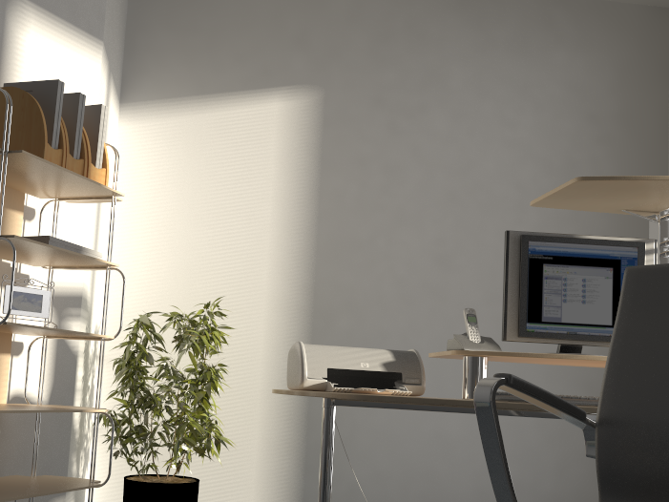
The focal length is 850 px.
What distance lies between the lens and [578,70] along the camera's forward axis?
15.8 ft

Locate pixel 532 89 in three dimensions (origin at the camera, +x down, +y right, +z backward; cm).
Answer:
(-88, 108, -474)

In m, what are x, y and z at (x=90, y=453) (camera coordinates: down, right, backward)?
(0.98, -1.18, -3.99)

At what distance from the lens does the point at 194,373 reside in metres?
3.79

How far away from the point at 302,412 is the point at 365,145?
1.44 meters

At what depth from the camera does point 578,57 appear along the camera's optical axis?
4814 millimetres

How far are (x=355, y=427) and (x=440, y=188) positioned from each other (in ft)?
4.40

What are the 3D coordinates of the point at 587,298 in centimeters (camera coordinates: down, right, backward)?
(16, 85, -287)

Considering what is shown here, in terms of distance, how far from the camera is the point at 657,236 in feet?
10.5

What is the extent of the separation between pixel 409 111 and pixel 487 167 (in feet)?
1.69

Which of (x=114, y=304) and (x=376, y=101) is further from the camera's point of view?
(x=376, y=101)

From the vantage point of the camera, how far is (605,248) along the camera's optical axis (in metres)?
2.90

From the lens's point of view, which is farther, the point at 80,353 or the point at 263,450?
the point at 263,450

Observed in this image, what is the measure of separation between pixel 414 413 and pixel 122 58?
2364 millimetres

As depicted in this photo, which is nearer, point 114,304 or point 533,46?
point 114,304

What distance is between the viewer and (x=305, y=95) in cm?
452

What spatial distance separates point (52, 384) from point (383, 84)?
7.87ft

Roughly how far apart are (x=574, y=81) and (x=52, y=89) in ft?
10.1

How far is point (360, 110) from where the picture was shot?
15.0ft

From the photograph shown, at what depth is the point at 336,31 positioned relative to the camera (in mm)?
4606

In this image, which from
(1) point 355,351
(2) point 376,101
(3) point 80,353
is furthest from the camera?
(2) point 376,101

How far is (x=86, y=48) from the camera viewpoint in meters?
3.46

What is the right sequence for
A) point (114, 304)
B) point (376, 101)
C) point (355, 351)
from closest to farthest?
point (355, 351) < point (114, 304) < point (376, 101)
